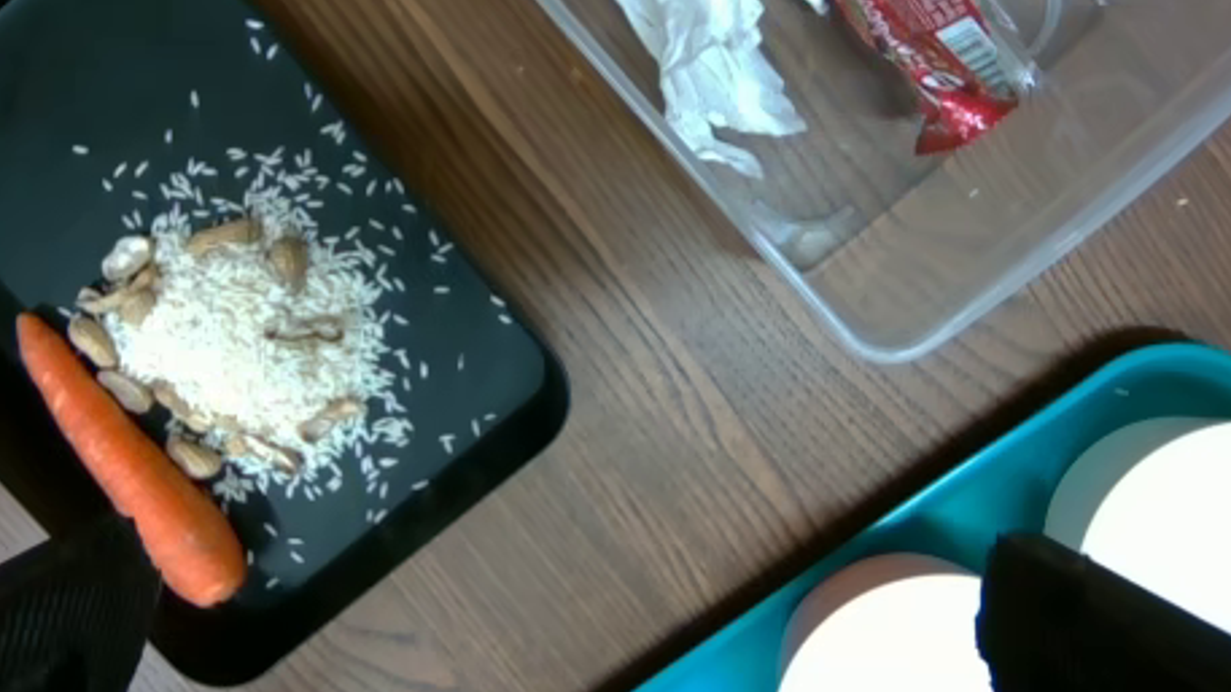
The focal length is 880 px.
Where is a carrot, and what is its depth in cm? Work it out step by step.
Location: (192, 545)
Edge pixels: (33, 317), (227, 595)
Size in the image = √((227 − 33)² + (595 − 317)²) = 339 px
Real size ≈ 13.0 cm
Distance from the camera = focal length × real size / size in the image = 880 × 13.0 / 339 = 33.7 cm
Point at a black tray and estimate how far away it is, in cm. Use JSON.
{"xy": [36, 47], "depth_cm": 33.0}
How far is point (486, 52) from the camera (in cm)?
33.4
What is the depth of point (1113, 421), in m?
0.342
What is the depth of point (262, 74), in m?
0.330
